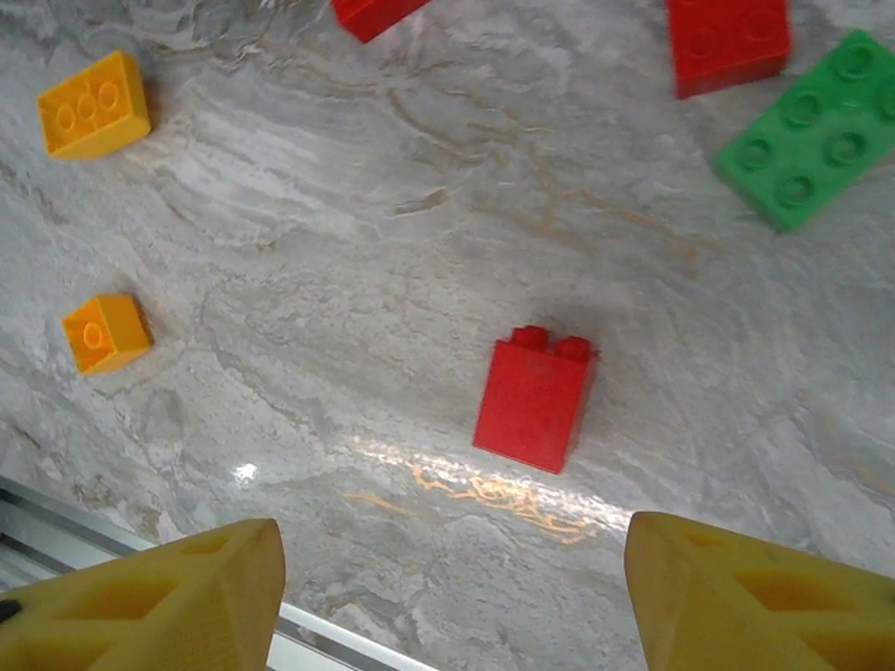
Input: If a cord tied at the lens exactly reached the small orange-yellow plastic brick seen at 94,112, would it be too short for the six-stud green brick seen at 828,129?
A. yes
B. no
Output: B.
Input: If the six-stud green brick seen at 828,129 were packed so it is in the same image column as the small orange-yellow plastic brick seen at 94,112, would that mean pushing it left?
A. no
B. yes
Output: B.
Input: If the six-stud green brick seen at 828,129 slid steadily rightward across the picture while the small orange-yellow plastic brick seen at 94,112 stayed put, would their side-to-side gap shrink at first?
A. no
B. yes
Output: A.
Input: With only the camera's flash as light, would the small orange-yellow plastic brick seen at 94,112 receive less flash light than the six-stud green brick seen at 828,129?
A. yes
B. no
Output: A.
